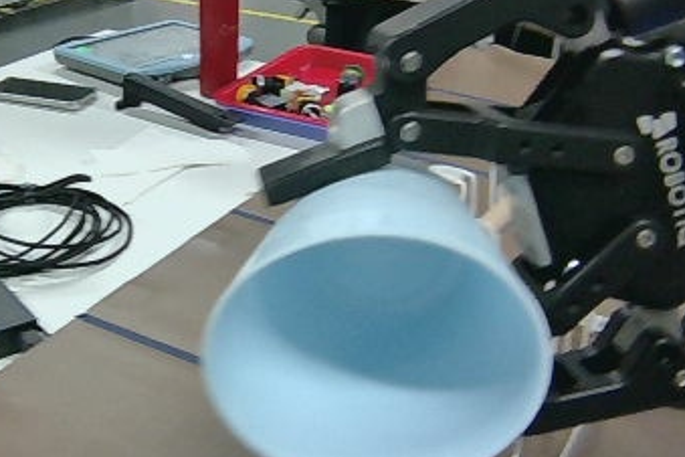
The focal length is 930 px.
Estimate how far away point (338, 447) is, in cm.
26.7
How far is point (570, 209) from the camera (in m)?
0.284
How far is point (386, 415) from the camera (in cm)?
27.6
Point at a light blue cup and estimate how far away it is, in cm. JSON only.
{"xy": [376, 354], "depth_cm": 29.3}
